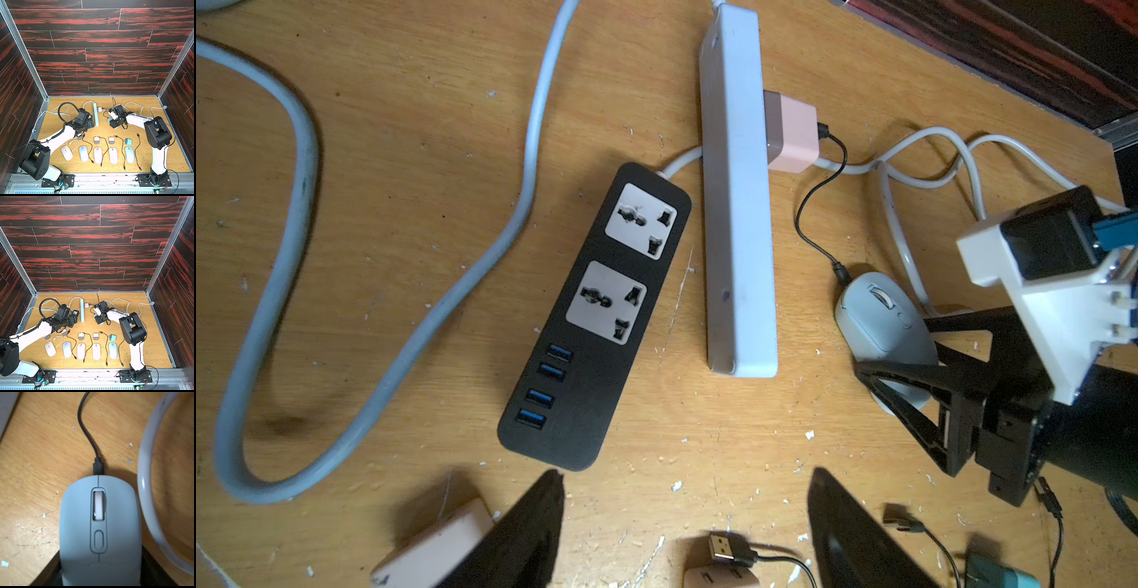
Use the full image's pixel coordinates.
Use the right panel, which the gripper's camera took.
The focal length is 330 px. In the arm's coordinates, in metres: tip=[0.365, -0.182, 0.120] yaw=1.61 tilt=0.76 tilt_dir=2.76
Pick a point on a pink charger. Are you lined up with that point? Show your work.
Pink charger: at (792, 134)
Going straight down, the gripper lands at: (611, 427)
Offset right in the image ≈ 0.103 m
Offset up in the image ≈ 0.175 m
Image right, in the arm's axes = (cos(yaw), sin(yaw)) = (cos(1.61), sin(1.61)) = (-0.039, 0.999)
Image up, in the arm's axes = (-sin(yaw), cos(yaw)) = (-0.999, -0.039)
Move = offset right × image right + offset up × image up = 0.103 × (-0.039, 0.999) + 0.175 × (-0.999, -0.039) = (-0.179, 0.096) m
Target = tip + move = (0.365, -0.182) + (-0.179, 0.096) = (0.186, -0.086) m
Distance to move = √((-0.179)² + 0.096²) = 0.203 m
Lined up (within 0.02 m)? 0.203 ≥ 0.02, so no
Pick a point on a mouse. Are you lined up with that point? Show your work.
Mouse: at (874, 322)
Going straight down, the gripper lands at: (611, 427)
Offset right in the image ≈ 0.185 m
Offset up in the image ≈ 0.064 m
Image right, in the arm's axes = (cos(yaw), sin(yaw)) = (cos(1.61), sin(1.61)) = (-0.039, 0.999)
Image up, in the arm's axes = (-sin(yaw), cos(yaw)) = (-0.999, -0.039)
Move = offset right × image right + offset up × image up = 0.185 × (-0.039, 0.999) + 0.064 × (-0.999, -0.039) = (-0.071, 0.182) m
Target = tip + move = (0.365, -0.182) + (-0.071, 0.182) = (0.294, 0.000) m
Distance to move = √((-0.071)² + 0.182²) = 0.195 m
Lined up (within 0.02 m)? 0.195 ≥ 0.02, so no
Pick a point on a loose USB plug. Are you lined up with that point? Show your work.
Loose USB plug: at (721, 547)
Going straight down, the gripper lands at: (611, 427)
Offset right in the image ≈ 0.066 m
Offset up in the image ≈ -0.066 m
Image right, in the arm's axes = (cos(yaw), sin(yaw)) = (cos(1.61), sin(1.61)) = (-0.039, 0.999)
Image up, in the arm's axes = (-sin(yaw), cos(yaw)) = (-0.999, -0.039)
Move = offset right × image right + offset up × image up = 0.066 × (-0.039, 0.999) + (-0.066) × (-0.999, -0.039) = (0.063, 0.069) m
Target = tip + move = (0.365, -0.182) + (0.063, 0.069) = (0.428, -0.113) m
Distance to move = √(0.063² + 0.069²) = 0.093 m
Lined up (within 0.02 m)? 0.093 ≥ 0.02, so no
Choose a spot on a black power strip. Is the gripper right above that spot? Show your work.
Black power strip: at (599, 315)
Going straight down, the gripper lands at: (611, 427)
Offset right in the image ≈ -0.015 m
Offset up in the image ≈ 0.058 m
Image right, in the arm's axes = (cos(yaw), sin(yaw)) = (cos(1.61), sin(1.61)) = (-0.039, 0.999)
Image up, in the arm's axes = (-sin(yaw), cos(yaw)) = (-0.999, -0.039)
Move = offset right × image right + offset up × image up = -0.015 × (-0.039, 0.999) + 0.058 × (-0.999, -0.039) = (-0.057, -0.017) m
Target = tip + move = (0.365, -0.182) + (-0.057, -0.017) = (0.308, -0.199) m
Distance to move = √((-0.057)² + (-0.017)²) = 0.059 m
Lined up (within 0.02 m)? 0.059 ≥ 0.02, so no
